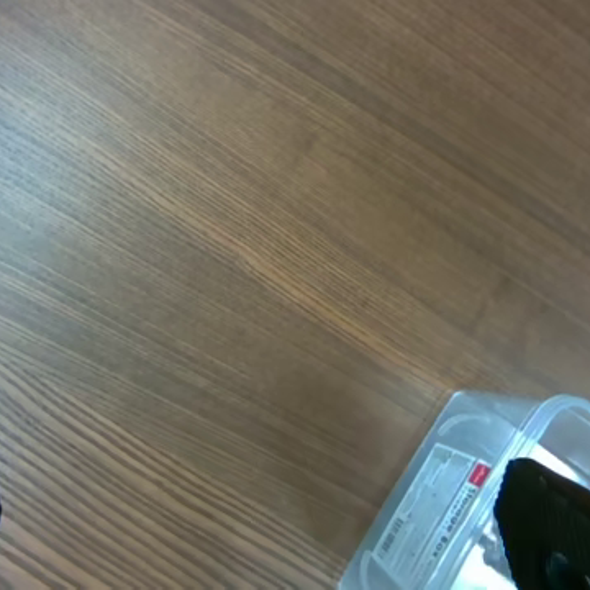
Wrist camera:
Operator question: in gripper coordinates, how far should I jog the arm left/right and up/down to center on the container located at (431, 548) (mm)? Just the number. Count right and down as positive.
93, 163
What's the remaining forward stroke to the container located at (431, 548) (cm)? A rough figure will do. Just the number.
12
